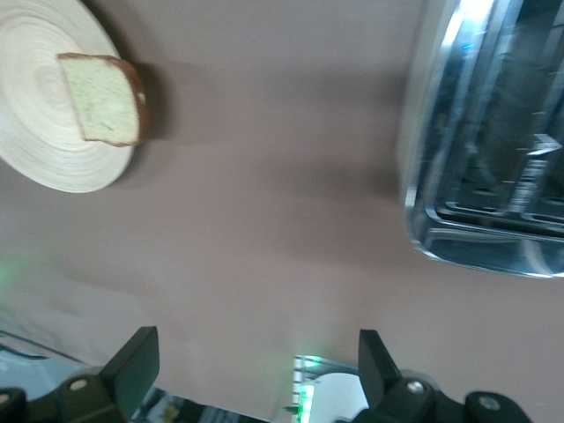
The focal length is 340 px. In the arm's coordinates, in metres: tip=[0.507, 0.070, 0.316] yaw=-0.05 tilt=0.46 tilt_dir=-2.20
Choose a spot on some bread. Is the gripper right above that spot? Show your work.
Bread: pixel (107, 92)
Going straight down, the gripper lands at: (338, 143)
Gap right in the image ≈ -0.284 m
Gap up in the image ≈ 0.064 m
Image right, in the arm's axes = (cos(yaw), sin(yaw)) = (cos(-0.05), sin(-0.05)) = (0.999, -0.050)
Image up, in the arm's axes = (-sin(yaw), cos(yaw)) = (0.050, 0.999)
Move = gap right · image right + gap up · image up = -0.284 · (0.999, -0.050) + 0.064 · (0.050, 0.999) = (-0.281, 0.078) m
Target = tip + move = (0.507, 0.070) + (-0.281, 0.078) = (0.226, 0.148) m
Distance to move = √((-0.281)² + 0.078²) = 0.292 m
Lined up (within 0.02 m)? 0.292 ≥ 0.02, so no
